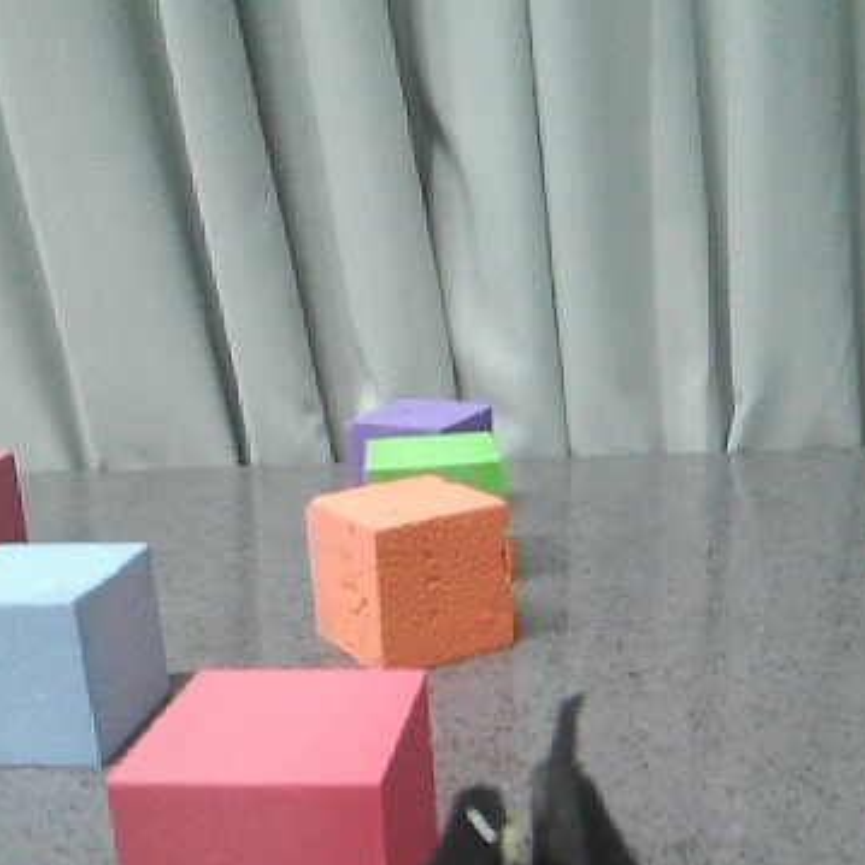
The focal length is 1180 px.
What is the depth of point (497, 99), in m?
0.714
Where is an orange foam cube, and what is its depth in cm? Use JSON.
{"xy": [413, 552], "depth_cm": 44.5}
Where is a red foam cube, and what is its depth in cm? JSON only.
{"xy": [275, 813], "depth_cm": 25.9}
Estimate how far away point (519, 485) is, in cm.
72.4
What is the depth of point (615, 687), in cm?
43.5
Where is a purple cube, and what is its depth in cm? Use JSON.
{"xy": [413, 415], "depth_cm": 64.1}
